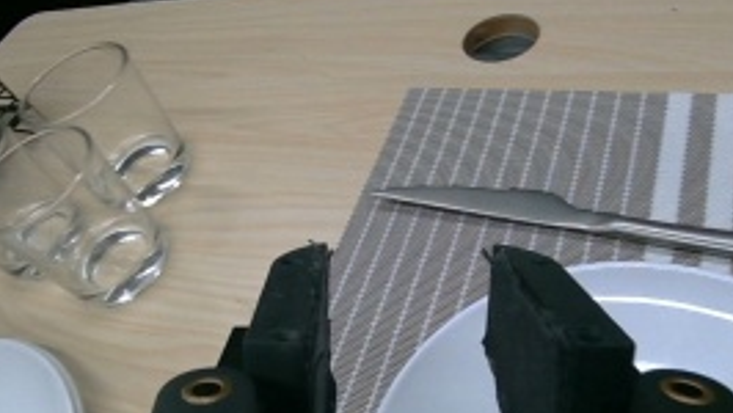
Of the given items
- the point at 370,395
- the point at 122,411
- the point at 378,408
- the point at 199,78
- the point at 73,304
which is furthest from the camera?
the point at 199,78

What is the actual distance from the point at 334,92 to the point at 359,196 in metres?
0.103

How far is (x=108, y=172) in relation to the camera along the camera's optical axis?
31.9 cm

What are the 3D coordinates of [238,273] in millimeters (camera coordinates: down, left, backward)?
(39, 73, -337)

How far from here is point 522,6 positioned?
41.9 cm

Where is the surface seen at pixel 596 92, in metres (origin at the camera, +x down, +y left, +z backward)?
(-0.064, -0.130, -0.347)

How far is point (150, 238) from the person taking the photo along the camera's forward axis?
347 mm

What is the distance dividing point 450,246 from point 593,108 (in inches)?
4.58

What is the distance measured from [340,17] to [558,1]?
16.3 cm

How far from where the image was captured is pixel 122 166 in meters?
0.370

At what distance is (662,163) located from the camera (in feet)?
0.991

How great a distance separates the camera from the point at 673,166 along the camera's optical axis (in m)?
0.299

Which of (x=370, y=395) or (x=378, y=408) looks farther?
(x=370, y=395)

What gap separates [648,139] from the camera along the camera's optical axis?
0.315 metres

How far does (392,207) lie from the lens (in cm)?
33.6

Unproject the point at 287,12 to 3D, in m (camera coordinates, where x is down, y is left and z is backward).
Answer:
(-0.160, 0.065, -0.509)

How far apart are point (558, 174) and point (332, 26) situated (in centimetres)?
23.7

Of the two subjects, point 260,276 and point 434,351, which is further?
point 260,276

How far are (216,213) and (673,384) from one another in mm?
334

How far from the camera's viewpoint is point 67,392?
28.8cm

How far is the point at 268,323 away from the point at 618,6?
1.262 ft

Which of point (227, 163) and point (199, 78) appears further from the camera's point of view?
point (199, 78)

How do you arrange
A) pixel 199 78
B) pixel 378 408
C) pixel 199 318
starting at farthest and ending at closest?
pixel 199 78, pixel 199 318, pixel 378 408
